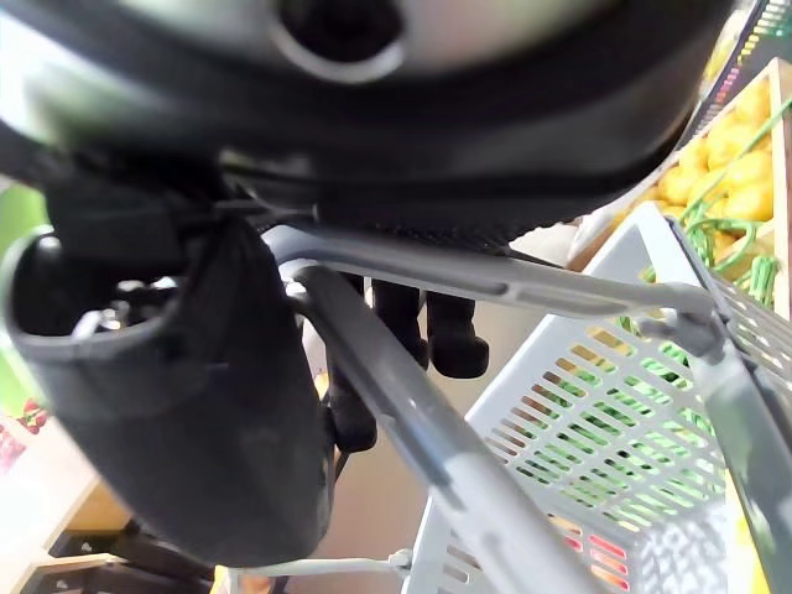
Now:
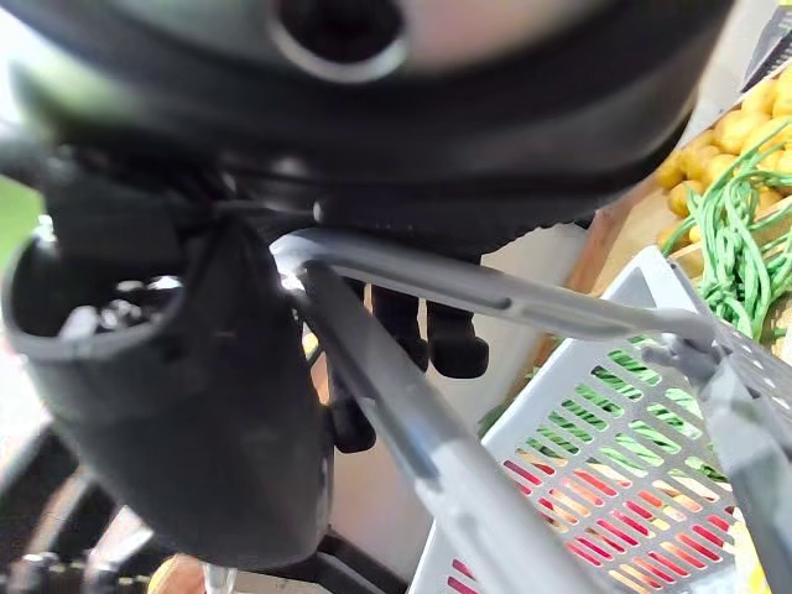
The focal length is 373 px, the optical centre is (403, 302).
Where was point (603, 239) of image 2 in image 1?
hidden
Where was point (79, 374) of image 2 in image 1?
on the gripper
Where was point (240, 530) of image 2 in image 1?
on the gripper
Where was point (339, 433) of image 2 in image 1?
on the gripper
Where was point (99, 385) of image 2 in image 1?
on the gripper
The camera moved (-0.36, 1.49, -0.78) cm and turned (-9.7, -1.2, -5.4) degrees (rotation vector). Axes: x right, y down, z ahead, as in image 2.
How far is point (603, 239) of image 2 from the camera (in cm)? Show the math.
Match in image 1: hidden, so can't triangulate
Depth ≈ 95.8 cm
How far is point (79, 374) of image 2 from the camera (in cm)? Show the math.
Match in image 1: it moves with the camera, so can't triangulate
Depth ≈ 4.2 cm
